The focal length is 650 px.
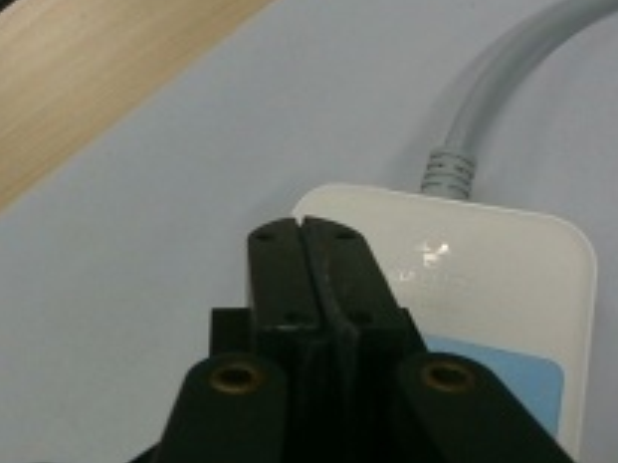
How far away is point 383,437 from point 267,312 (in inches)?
0.82

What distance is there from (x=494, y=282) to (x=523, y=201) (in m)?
0.050

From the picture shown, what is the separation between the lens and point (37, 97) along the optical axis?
25.4 centimetres

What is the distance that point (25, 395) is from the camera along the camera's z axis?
0.188 m

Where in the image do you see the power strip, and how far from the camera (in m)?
(512, 273), 0.152 m

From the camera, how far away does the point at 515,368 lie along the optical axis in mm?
144

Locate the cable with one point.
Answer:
[562, 25]

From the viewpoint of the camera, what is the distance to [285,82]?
213 mm

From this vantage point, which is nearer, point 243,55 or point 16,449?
point 16,449

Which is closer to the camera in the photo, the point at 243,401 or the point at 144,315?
the point at 243,401

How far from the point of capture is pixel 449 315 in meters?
0.150

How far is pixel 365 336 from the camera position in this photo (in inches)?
3.12

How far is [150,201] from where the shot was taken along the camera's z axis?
0.205m

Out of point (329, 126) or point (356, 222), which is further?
point (329, 126)

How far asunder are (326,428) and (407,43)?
0.521ft

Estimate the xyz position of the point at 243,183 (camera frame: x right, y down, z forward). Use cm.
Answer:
(-2.1, -1.5, 20.3)

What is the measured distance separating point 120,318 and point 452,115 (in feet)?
0.387

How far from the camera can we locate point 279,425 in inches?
2.53

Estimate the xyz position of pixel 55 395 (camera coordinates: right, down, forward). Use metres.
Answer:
(-0.076, 0.049, 0.187)
